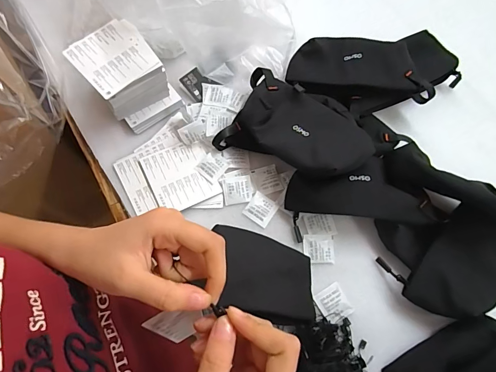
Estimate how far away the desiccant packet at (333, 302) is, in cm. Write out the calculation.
Edges: (324, 289), (341, 319)
Real size ≈ 4.6 cm
Size in pixels = √((341 − 324)² + (319 − 289)²) = 34 px
Focal length ≈ 340 px
Distance from the camera = focal length × real size / size in pixels = 340 × 4.6 / 34 = 46.0 cm
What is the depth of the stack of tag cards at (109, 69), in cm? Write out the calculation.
Edges: (92, 32), (148, 105)
Real size ≈ 13.8 cm
Size in pixels = √((148 − 92)² + (105 − 32)²) = 92 px
Distance from the camera = focal length × real size / size in pixels = 340 × 13.8 / 92 = 51.0 cm
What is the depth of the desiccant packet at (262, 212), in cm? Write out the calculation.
Edges: (269, 198), (252, 221)
Real size ≈ 4.1 cm
Size in pixels = √((269 − 252)² + (221 − 198)²) = 29 px
Distance from the camera = focal length × real size / size in pixels = 340 × 4.1 / 29 = 48.1 cm
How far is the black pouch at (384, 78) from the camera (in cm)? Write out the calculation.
Edges: (285, 79), (457, 67)
Real size ≈ 27.5 cm
Size in pixels = √((457 − 285)² + (79 − 67)²) = 172 px
Distance from the camera = focal length × real size / size in pixels = 340 × 27.5 / 172 = 54.4 cm
